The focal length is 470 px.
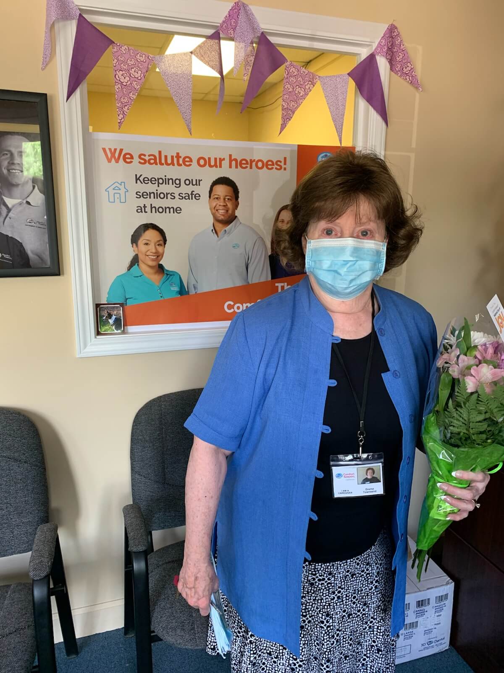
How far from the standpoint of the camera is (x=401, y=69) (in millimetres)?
1831

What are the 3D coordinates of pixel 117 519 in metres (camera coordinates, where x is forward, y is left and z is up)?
(1.91, 0.54, -0.74)

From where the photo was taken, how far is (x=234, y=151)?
177 cm

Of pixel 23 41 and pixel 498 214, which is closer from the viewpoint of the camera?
pixel 23 41

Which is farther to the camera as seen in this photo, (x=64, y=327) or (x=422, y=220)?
(x=422, y=220)

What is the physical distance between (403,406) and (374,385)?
89 mm

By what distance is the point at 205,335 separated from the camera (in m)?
1.84

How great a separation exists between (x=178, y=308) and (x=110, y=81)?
0.80 meters

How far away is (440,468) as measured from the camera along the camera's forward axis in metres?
1.05

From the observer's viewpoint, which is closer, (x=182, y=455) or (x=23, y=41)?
(x=23, y=41)

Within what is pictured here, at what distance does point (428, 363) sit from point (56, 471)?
139cm

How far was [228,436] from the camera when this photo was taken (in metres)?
1.07

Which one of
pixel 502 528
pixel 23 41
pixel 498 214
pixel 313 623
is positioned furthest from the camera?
pixel 498 214

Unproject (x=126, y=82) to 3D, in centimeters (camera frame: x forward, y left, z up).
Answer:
(152, 41, 82)

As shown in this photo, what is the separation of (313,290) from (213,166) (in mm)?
817

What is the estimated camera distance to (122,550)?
194 cm

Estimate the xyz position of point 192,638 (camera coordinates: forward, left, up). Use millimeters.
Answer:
(1397, 174, -890)

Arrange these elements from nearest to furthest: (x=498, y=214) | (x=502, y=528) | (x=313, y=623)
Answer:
(x=313, y=623)
(x=502, y=528)
(x=498, y=214)

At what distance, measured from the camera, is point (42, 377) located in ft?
5.56

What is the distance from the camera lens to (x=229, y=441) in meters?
1.08

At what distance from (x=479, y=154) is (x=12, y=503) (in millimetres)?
2293

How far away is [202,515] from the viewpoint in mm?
1109

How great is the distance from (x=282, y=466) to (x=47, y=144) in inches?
49.0
